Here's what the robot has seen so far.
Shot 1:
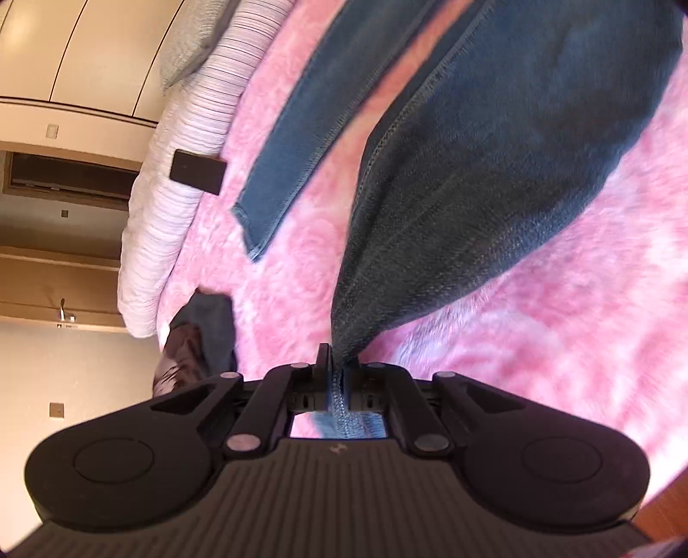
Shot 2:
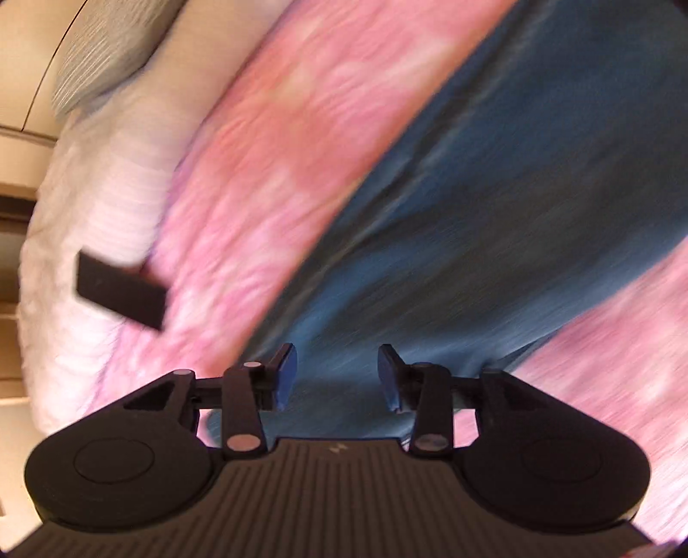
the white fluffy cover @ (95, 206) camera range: 32.0 centimetres
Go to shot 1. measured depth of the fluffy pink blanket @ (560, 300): 16.4 centimetres
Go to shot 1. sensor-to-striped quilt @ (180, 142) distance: 62.9 centimetres
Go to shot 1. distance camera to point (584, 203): 14.8 centimetres
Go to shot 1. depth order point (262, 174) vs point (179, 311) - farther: Point (179, 311)
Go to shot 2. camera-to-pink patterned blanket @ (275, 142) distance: 29.8 centimetres
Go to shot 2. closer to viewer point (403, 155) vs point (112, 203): Point (403, 155)
